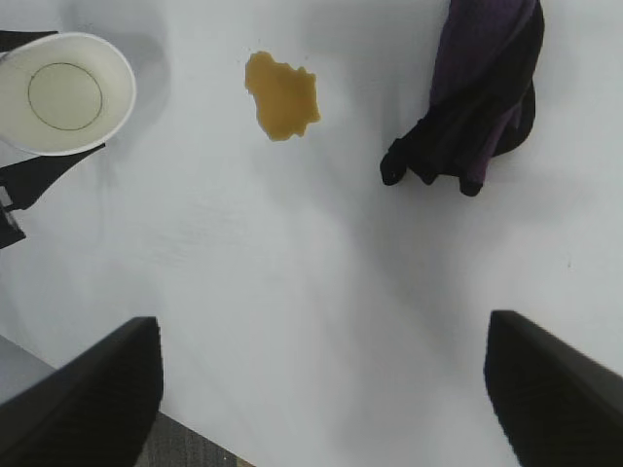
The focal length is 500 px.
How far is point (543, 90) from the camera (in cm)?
25.6
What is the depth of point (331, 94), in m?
0.328
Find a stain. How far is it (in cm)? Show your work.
Position in the image: (282, 89)
Edges: (278, 63), (286, 139)
Span in the image = sqrt((286 - 278)^2 + (139 - 63)^2) = 76 px
Actual span ≈ 5.2 cm
Distance from the camera = focal length * actual span / span in the image = 500 * 5.2 / 76 = 34.2 cm
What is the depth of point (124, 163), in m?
0.464
